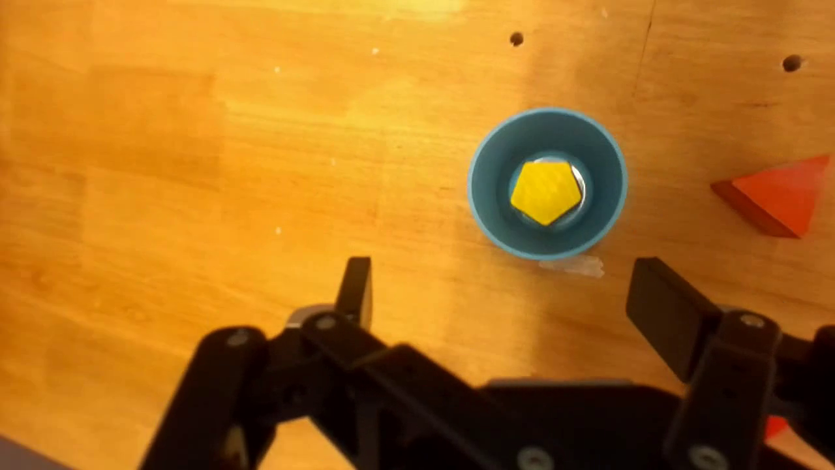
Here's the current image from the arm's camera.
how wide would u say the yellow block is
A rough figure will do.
4 cm.
